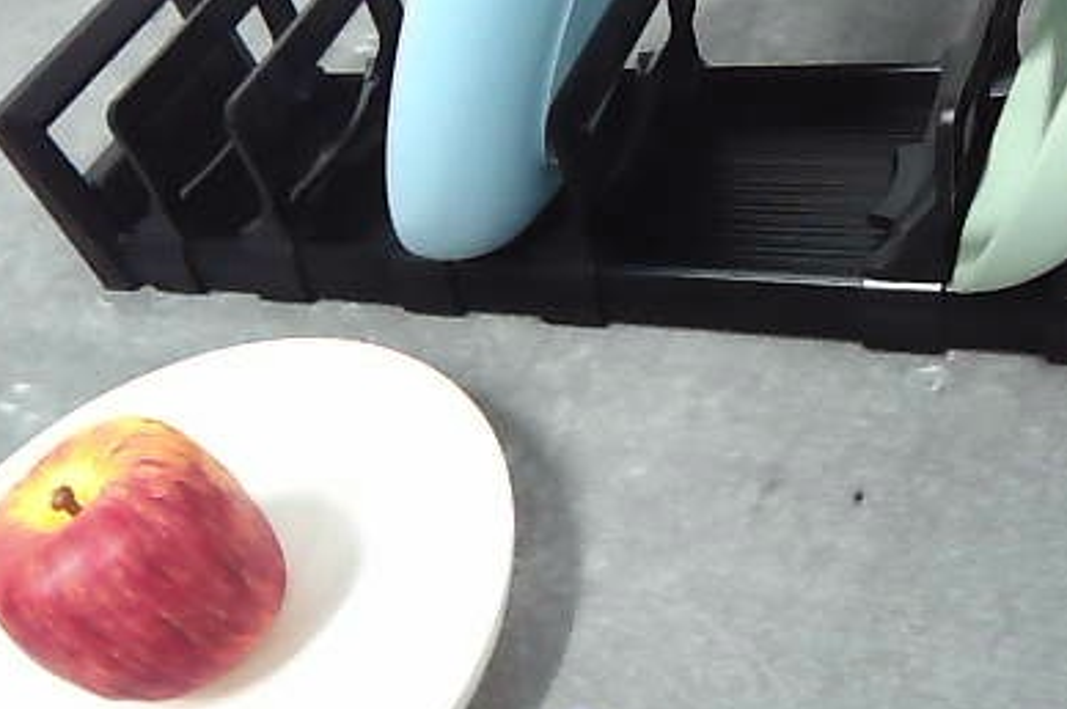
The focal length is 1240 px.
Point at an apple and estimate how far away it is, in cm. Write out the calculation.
Position in the image: (130, 564)
Edges: (33, 469), (232, 667)
Size in the image = √((232 - 33)² + (667 - 469)²) = 281 px
True size ≈ 7.4 cm
Depth = focal length × true size / size in the image = 1240 × 7.4 / 281 = 32.7 cm
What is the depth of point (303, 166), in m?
0.451
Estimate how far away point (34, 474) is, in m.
0.332
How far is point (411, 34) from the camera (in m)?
0.287
